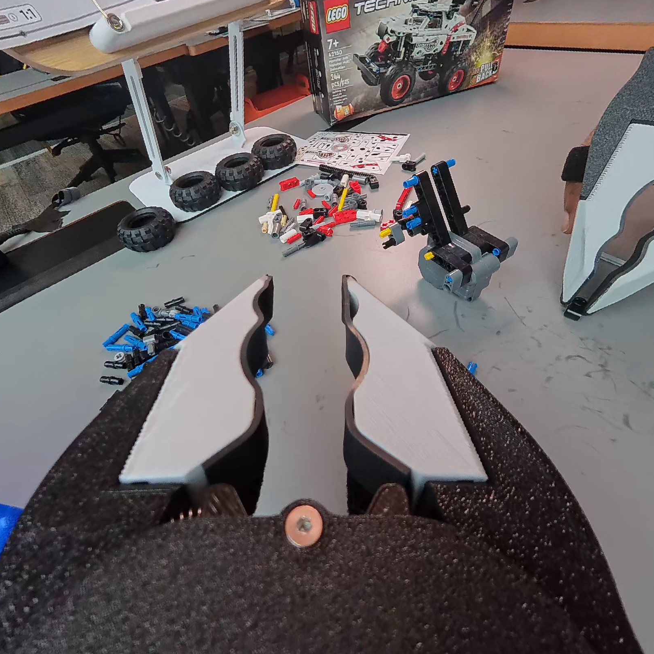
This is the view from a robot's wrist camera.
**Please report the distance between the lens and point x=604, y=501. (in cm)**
15.6 cm

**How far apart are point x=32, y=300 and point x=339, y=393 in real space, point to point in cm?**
31.2 cm

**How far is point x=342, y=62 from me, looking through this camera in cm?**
41.2 cm

